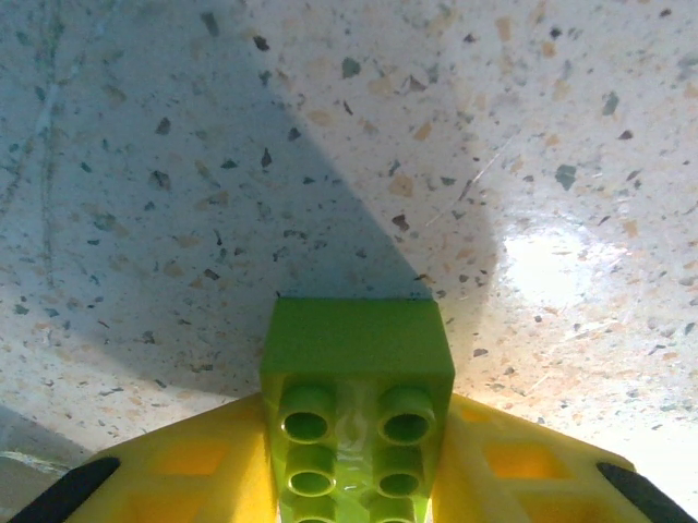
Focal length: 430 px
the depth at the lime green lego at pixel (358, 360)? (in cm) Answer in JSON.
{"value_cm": 6.9}
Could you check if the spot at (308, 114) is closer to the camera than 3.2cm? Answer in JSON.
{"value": false}
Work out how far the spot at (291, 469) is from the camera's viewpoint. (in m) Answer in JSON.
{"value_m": 0.074}
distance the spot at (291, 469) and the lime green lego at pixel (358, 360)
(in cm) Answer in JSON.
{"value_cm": 2.4}
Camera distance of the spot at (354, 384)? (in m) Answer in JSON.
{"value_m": 0.068}
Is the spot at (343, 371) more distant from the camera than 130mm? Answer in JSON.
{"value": false}
